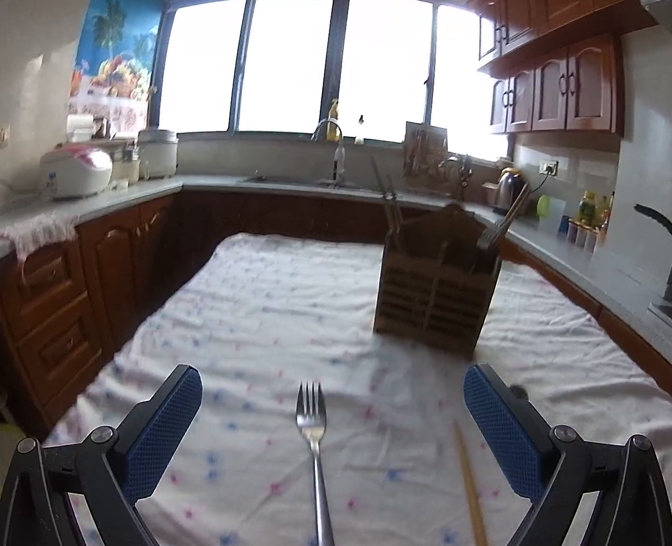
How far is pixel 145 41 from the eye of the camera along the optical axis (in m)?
1.511

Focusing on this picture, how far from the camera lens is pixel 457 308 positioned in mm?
375

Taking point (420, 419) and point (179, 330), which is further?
point (179, 330)

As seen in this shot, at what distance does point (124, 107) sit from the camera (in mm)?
1560

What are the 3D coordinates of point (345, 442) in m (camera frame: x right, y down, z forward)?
(0.009, 0.148, 0.250)

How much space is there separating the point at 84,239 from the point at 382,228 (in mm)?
1230

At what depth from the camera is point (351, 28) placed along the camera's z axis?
171.9cm

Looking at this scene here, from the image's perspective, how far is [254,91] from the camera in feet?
6.275

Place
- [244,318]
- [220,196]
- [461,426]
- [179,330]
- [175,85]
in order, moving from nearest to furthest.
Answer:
[461,426] < [179,330] < [244,318] < [220,196] < [175,85]

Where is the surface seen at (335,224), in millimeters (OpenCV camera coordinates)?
(-2, -225, 1459)

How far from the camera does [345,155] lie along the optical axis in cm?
189.7

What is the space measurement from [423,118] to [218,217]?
4.860ft

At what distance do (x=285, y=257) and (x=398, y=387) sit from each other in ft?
1.356

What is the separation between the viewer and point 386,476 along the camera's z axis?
0.717ft

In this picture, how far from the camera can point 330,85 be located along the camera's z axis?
186.6 cm

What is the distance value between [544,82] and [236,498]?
5.821 feet

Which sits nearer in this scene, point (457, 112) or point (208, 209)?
point (208, 209)
